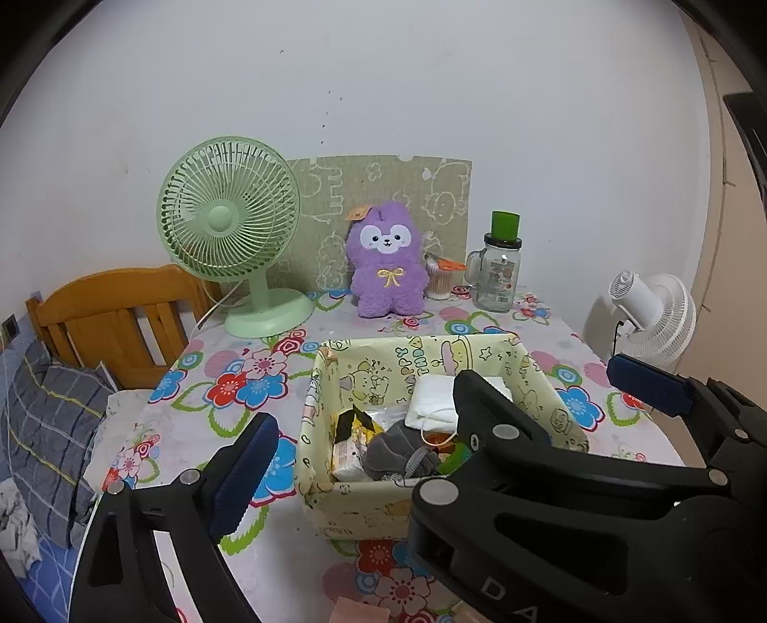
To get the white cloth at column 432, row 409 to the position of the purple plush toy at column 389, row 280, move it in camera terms 2.9 cm to the left, 15.0 cm up and 27.3 cm forward.
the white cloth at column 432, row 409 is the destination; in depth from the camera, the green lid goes closer
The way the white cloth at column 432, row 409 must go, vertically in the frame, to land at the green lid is up.
